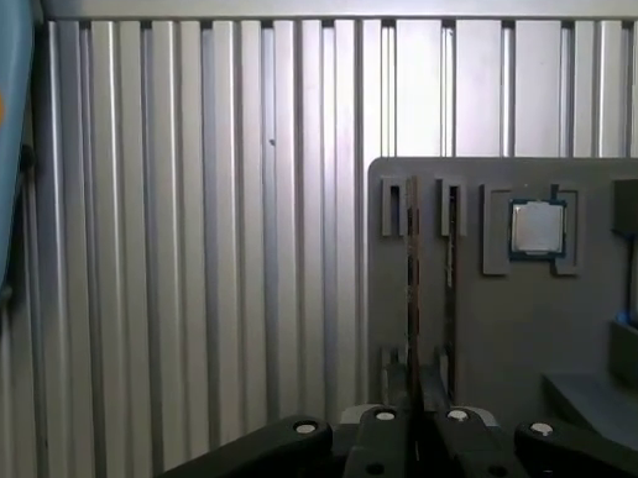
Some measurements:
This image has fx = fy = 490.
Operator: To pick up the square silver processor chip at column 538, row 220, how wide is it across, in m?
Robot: 0.03 m
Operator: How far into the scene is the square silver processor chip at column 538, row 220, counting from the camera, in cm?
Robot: 31 cm
